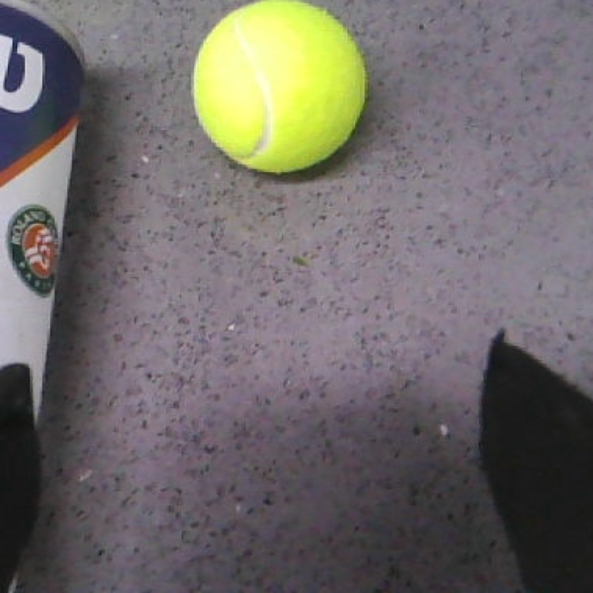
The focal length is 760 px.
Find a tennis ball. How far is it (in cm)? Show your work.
Position in the image: (279, 68)
Edge pixels: (218, 24), (341, 147)
Size in the image = √((341 - 218)² + (147 - 24)²) = 174 px
Actual size ≈ 6.4 cm
Depth = focal length × actual size / size in the image = 760 × 6.4 / 174 = 28.0 cm
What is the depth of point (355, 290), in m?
0.281
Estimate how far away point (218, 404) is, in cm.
26.0
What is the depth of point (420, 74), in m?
0.333
